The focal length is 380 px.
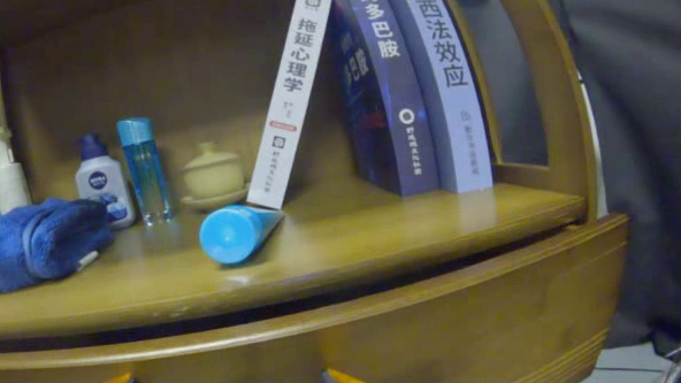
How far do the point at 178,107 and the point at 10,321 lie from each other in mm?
397

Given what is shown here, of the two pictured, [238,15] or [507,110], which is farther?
[507,110]

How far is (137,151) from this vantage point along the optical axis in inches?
14.96

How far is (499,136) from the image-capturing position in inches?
12.19

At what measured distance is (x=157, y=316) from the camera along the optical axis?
0.15 meters

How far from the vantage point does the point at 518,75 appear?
690mm

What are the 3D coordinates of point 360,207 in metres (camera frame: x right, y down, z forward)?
(0.016, 0.014, 0.296)

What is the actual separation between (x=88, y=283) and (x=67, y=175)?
1.103ft

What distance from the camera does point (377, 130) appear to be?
343mm

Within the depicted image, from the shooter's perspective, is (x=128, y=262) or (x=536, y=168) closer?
(x=128, y=262)

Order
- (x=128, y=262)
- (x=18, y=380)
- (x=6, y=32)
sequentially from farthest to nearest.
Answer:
1. (x=6, y=32)
2. (x=128, y=262)
3. (x=18, y=380)

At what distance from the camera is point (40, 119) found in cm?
40.7

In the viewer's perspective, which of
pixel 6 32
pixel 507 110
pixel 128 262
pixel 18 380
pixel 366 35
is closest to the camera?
pixel 18 380

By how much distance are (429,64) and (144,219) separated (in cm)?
35.5

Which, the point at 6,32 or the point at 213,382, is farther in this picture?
the point at 6,32

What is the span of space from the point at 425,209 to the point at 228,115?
13.24 inches

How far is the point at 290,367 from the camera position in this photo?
0.439ft

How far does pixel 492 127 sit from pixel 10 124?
59.9cm

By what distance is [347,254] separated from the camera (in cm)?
19.0

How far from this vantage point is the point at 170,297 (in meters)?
0.16

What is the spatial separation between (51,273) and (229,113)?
0.35 meters

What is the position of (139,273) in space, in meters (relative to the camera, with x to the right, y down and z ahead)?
(-0.123, 0.057, 0.204)

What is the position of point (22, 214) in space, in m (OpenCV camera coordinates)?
(-0.235, 0.012, 0.209)
